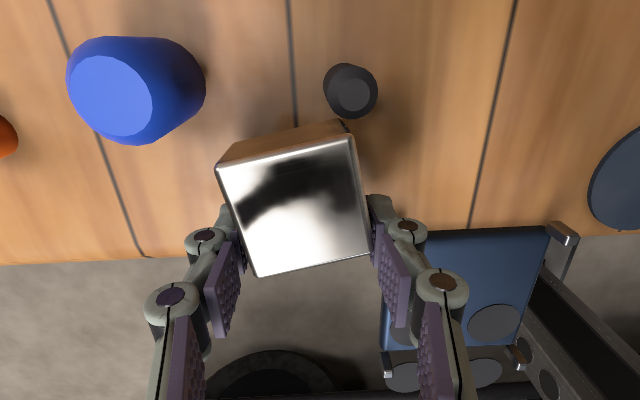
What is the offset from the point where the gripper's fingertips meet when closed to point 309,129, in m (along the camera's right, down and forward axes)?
(0.001, -0.044, -0.016)

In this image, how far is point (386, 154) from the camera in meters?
0.168

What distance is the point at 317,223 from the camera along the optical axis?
11.6 cm

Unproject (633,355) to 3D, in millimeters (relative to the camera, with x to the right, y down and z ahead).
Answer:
(680, 337, 682)

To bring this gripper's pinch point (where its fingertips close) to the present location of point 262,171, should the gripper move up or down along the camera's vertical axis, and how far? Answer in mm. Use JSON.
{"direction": "up", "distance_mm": 26}

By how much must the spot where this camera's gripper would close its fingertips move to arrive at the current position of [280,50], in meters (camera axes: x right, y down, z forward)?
(-0.013, -0.084, 0.005)

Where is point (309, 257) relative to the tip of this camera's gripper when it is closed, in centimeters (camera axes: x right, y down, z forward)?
(0.1, 0.6, -1.7)

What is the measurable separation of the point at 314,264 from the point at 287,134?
0.052 metres

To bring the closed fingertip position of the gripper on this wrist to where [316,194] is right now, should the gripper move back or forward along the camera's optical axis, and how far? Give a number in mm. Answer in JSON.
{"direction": "back", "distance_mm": 27}

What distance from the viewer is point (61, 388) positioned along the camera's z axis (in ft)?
5.083

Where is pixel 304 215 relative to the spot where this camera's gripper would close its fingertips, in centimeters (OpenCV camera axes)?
(0.0, -1.0, -2.4)

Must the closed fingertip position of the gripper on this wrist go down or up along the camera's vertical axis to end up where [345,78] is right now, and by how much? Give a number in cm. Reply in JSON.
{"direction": "up", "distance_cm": 6.1}

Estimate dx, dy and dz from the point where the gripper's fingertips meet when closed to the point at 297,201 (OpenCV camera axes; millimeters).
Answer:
(-3, -16, -27)

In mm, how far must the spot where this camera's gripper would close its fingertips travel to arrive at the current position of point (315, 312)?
1331

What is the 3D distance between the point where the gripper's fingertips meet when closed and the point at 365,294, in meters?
1.282

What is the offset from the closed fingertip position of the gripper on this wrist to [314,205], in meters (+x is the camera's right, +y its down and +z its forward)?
(0.003, -0.014, -0.026)

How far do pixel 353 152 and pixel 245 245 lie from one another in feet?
0.174

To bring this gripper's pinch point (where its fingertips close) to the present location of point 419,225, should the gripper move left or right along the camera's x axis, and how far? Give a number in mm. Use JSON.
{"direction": "right", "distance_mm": 44}

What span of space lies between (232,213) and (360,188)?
47 millimetres

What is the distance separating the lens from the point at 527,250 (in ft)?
0.625
